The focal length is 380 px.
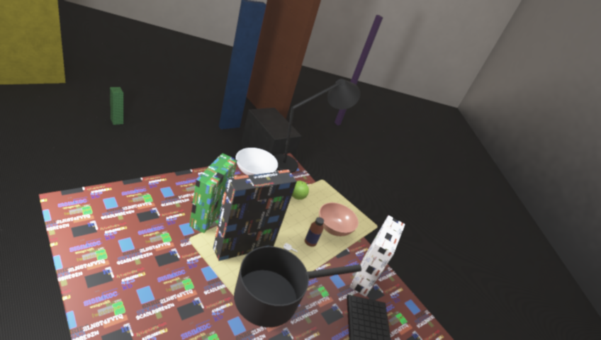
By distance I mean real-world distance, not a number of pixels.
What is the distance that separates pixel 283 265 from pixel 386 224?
0.353 m

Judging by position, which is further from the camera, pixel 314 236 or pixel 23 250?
pixel 23 250

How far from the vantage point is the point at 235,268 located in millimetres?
1197

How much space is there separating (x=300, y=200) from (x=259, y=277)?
0.421 m

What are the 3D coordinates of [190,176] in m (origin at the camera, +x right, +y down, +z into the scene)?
(-0.424, 0.023, 1.469)

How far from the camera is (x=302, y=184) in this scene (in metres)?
1.504

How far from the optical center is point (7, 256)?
183.5 centimetres

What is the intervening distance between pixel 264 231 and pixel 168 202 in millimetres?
377

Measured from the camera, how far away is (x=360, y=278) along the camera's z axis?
1224 millimetres

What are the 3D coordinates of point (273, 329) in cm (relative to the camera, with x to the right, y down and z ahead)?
(-7.7, 44.9, 107.3)

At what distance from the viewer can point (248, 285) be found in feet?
3.797

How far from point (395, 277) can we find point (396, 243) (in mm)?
254

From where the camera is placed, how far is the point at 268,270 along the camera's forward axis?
47.98 inches

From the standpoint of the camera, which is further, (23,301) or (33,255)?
(33,255)

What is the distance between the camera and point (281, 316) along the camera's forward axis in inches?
41.27

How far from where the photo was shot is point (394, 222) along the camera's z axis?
1.239 m

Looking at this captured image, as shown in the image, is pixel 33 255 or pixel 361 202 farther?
pixel 361 202
